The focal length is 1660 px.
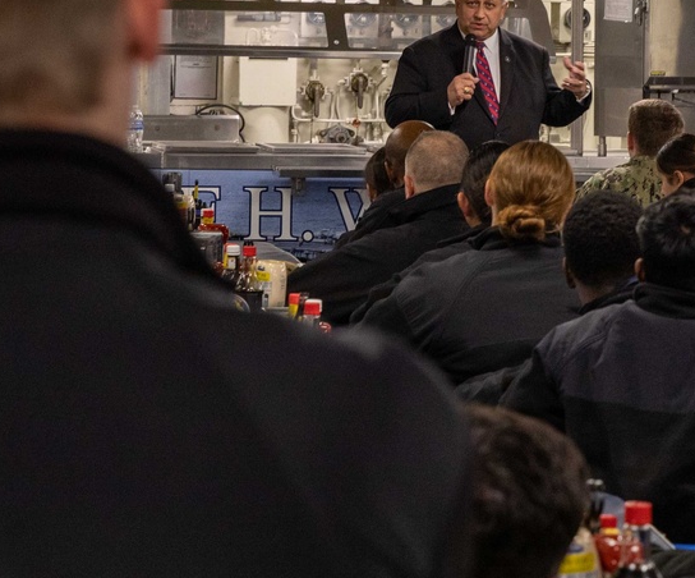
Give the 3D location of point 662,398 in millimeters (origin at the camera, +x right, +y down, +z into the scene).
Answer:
(628, 217, 3378)

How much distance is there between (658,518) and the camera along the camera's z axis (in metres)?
3.41

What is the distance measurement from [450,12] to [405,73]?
3022mm

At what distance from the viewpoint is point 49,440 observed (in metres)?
0.94

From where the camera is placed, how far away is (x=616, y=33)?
11.8 meters

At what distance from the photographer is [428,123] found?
691cm

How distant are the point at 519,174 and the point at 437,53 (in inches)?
112

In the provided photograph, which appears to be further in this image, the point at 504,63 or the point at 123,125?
the point at 504,63

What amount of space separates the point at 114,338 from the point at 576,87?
20.8ft

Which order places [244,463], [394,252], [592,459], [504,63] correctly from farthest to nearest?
[504,63]
[394,252]
[592,459]
[244,463]

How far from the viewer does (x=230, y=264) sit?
19.2 ft

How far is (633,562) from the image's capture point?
2384 millimetres

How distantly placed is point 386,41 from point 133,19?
8791 millimetres

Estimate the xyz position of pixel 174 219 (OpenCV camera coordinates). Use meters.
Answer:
(-0.11, -0.04, 1.05)

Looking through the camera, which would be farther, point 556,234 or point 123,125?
point 556,234

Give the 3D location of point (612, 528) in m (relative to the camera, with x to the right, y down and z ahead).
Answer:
(0.38, 0.34, 2.44)

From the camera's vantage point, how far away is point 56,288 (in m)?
0.96

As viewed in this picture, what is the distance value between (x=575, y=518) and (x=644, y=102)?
5.80 meters

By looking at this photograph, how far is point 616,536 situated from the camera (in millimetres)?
2438

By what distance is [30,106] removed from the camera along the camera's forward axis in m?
1.00

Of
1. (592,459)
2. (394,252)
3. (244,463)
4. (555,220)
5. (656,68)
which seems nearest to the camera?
(244,463)

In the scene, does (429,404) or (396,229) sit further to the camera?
(396,229)

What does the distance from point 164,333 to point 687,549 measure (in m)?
1.91
